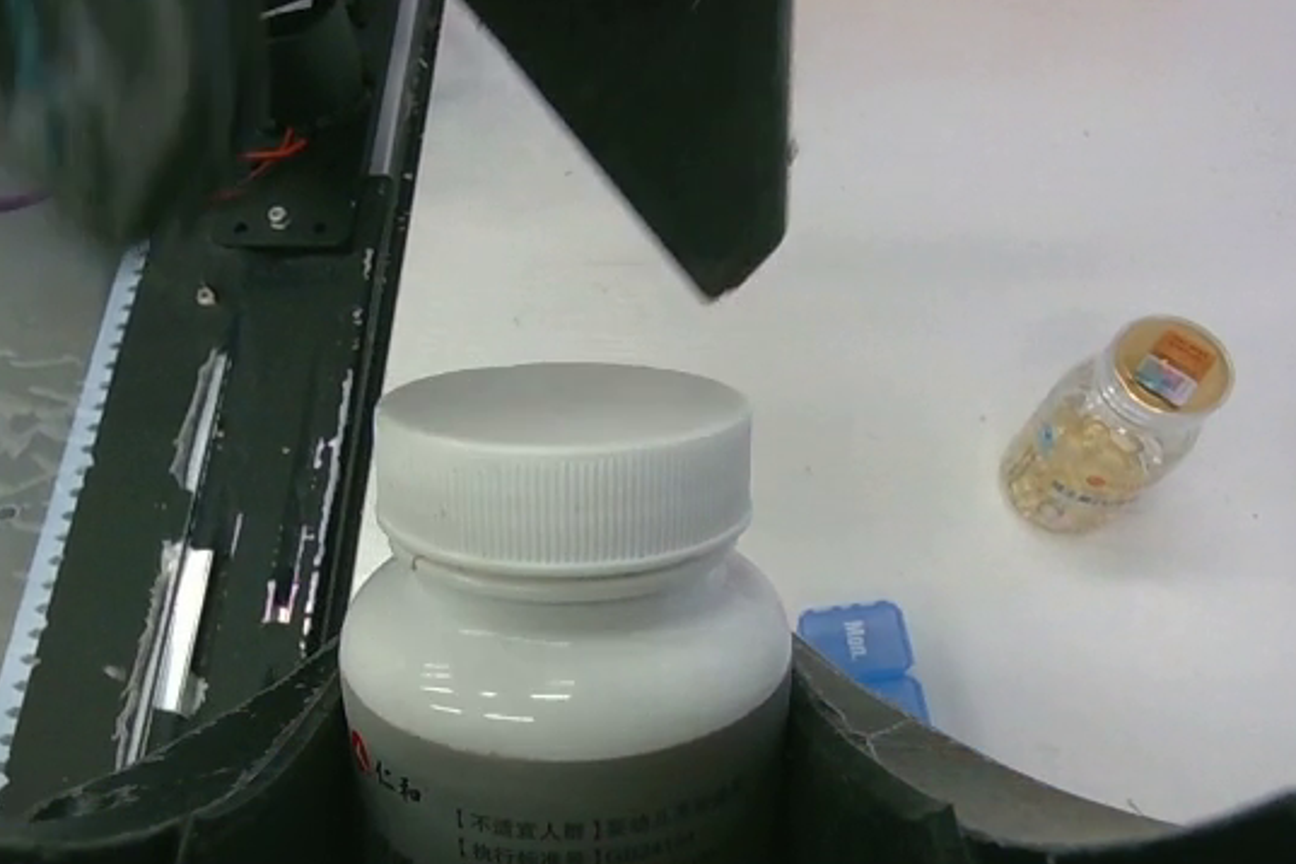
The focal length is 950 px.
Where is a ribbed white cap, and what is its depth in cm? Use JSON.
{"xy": [549, 471], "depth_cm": 8.5}
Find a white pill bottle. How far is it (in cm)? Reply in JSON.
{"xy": [565, 645], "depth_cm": 8.9}
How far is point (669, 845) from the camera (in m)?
0.09
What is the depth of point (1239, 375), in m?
0.41
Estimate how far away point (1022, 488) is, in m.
0.38
